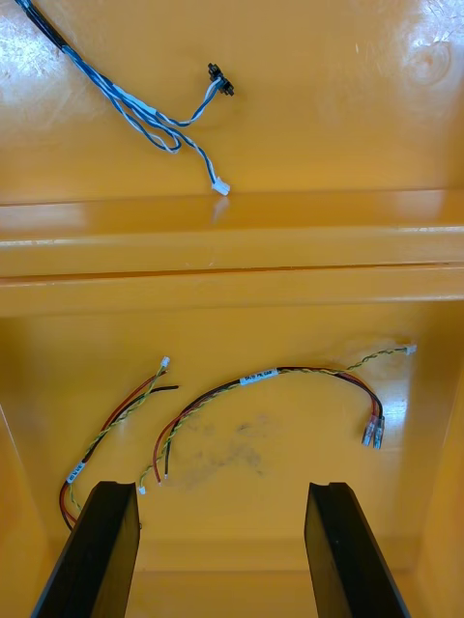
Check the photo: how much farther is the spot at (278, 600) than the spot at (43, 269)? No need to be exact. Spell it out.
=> one hundred fifty-eight millimetres
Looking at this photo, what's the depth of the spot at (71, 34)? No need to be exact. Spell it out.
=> one hundred sixty-seven millimetres
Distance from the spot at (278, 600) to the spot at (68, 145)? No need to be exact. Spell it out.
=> three hundred fifty-eight millimetres
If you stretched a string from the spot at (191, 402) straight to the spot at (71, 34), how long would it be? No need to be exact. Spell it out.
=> two hundred five millimetres
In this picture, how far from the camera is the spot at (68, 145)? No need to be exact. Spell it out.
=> one hundred eighty-six millimetres
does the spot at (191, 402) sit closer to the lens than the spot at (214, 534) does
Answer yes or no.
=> yes
